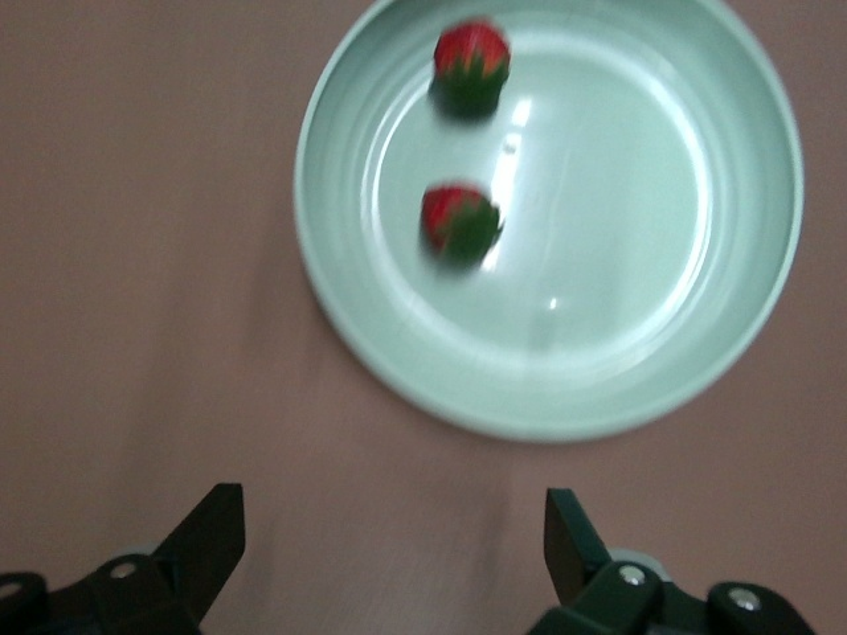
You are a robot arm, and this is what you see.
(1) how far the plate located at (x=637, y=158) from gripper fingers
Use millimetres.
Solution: It measures 176 mm.
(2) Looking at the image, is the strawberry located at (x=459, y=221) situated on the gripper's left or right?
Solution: The answer is right.
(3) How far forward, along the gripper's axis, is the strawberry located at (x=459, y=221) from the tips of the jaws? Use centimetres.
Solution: 3.8 cm ahead.
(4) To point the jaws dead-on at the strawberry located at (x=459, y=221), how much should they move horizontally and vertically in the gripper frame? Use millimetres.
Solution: The gripper should go 22 mm to the right and 98 mm up.
